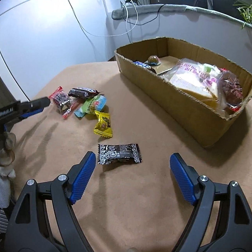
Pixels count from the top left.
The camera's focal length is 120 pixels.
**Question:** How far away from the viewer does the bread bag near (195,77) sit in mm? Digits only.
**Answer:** 148

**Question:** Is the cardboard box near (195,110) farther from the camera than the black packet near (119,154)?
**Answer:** nope

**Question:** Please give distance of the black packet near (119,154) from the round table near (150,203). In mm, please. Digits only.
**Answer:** 67

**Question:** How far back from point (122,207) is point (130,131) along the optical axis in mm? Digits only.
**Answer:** 60

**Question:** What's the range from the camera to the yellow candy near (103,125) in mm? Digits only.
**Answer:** 165

